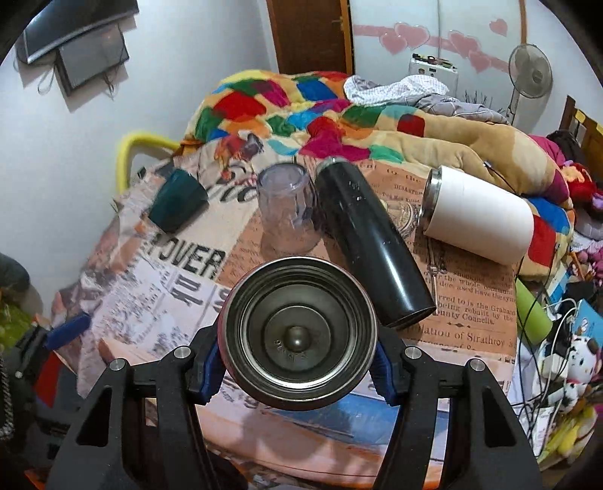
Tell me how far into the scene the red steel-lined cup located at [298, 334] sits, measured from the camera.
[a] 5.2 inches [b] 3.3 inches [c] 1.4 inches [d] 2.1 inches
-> b
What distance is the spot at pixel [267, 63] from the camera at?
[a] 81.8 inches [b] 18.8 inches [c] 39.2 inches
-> a
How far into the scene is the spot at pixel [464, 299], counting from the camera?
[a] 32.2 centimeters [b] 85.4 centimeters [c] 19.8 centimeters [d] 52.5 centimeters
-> c
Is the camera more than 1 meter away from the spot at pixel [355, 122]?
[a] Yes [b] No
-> b
